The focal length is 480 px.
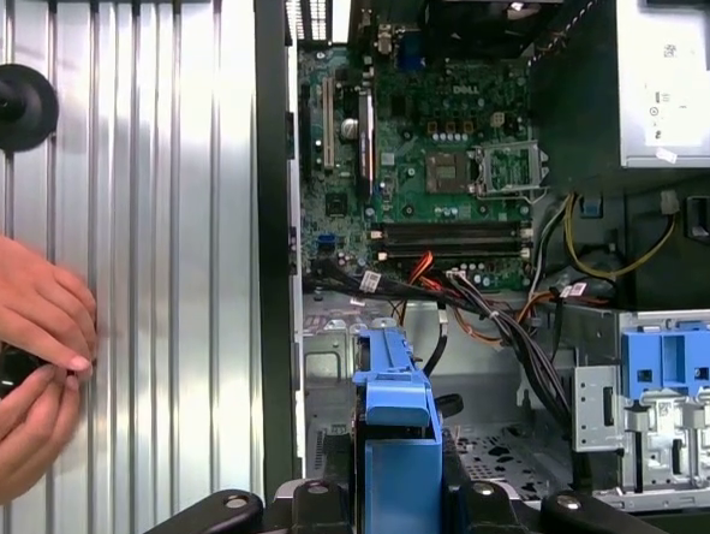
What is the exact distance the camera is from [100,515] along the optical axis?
18.51 inches

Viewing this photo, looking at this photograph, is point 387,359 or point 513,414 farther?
point 513,414

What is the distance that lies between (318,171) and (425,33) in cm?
15.6

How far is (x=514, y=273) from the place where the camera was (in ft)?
1.568

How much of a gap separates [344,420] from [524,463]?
17.4 cm

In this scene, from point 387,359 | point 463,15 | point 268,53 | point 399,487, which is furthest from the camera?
point 463,15

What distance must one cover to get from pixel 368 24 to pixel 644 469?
1.362 ft

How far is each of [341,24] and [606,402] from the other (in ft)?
1.249

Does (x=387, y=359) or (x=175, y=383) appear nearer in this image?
(x=387, y=359)

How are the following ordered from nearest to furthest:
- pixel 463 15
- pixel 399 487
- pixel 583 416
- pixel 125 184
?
pixel 399 487 → pixel 583 416 → pixel 463 15 → pixel 125 184

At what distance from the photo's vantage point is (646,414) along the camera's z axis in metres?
0.332

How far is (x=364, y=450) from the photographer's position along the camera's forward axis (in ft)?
0.425

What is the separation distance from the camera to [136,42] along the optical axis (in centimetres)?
47.4

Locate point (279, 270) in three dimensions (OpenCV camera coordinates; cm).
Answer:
(-4.9, 0.2, 30.9)

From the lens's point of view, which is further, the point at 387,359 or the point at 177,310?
the point at 177,310

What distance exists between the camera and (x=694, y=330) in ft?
1.099

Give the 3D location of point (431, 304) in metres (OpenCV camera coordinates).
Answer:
(0.079, 0.039, 0.486)

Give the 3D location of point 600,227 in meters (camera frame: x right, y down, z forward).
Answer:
(0.257, -0.041, 0.493)

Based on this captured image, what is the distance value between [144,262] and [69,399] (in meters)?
0.142

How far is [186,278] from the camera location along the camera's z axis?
474 mm

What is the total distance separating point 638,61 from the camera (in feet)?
1.133

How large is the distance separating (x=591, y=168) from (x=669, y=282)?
14.1cm

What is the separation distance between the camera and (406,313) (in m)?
0.485
